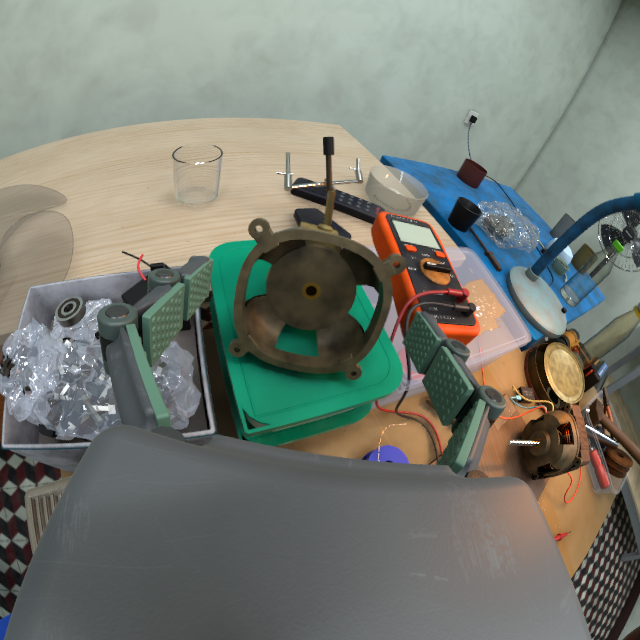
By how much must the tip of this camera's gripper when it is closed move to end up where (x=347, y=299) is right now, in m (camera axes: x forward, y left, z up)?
(0.050, -0.024, 0.008)

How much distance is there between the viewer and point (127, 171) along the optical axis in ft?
1.416

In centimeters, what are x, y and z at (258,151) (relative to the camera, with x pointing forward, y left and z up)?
(56.5, 13.2, 36.2)

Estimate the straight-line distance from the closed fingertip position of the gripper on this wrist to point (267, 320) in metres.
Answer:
0.068

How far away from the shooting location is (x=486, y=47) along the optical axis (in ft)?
2.700

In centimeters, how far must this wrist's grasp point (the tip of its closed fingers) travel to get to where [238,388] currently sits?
8.4

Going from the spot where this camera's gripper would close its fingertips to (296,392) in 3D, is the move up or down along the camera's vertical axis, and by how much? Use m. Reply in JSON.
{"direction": "down", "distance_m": 0.060}

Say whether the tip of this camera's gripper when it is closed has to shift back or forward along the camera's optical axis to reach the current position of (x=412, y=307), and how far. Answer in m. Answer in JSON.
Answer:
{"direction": "forward", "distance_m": 0.088}

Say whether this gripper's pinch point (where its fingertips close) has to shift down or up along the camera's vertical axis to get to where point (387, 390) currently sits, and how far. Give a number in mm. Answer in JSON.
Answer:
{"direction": "down", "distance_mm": 64}

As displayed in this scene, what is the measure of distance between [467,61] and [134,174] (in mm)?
1440

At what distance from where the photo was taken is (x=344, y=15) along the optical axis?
2.073 ft

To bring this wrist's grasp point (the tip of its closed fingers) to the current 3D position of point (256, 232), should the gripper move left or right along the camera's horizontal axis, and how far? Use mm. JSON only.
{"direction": "left", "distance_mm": 33}

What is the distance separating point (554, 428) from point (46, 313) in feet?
2.120

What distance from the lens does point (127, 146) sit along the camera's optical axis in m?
0.486

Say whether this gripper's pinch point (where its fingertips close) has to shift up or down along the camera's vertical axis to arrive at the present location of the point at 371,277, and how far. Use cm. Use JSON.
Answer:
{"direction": "up", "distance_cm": 2.3}

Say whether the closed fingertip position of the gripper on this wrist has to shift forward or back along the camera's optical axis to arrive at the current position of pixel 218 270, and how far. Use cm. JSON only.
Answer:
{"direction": "forward", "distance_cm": 8.8}

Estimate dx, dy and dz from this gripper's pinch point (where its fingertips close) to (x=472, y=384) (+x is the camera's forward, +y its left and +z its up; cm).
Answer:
(-4.8, -7.3, -3.7)

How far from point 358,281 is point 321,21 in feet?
3.421

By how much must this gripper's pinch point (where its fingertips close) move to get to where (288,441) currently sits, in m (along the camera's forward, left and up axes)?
(0.082, 0.025, -0.116)

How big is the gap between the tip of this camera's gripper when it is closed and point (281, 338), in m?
0.074
